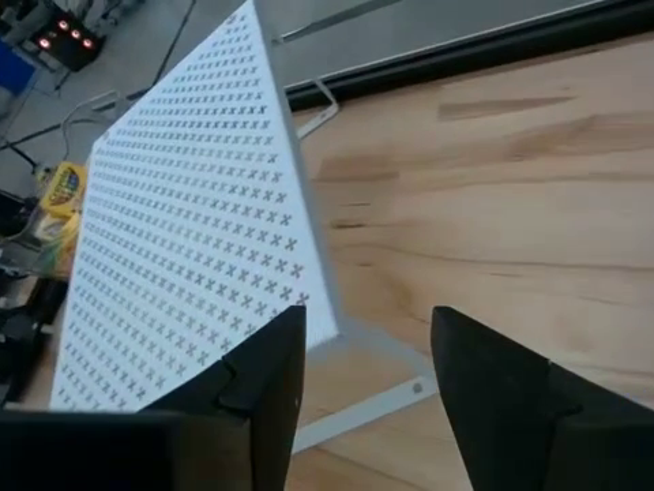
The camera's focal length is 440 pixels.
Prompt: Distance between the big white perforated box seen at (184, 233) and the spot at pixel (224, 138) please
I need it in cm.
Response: About 7 cm

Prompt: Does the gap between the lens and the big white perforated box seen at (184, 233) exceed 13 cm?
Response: Yes

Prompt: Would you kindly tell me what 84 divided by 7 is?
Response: 84 divided by 7 is 12.

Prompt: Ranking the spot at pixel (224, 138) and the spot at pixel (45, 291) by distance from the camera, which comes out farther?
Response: The spot at pixel (45, 291)

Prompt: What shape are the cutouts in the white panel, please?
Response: Small X-like crosses

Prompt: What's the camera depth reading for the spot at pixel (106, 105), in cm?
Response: About 376 cm

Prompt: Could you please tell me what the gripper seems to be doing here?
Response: Approaching a metal stand

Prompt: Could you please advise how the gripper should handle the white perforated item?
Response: Grip an edge gently, avoiding scratches

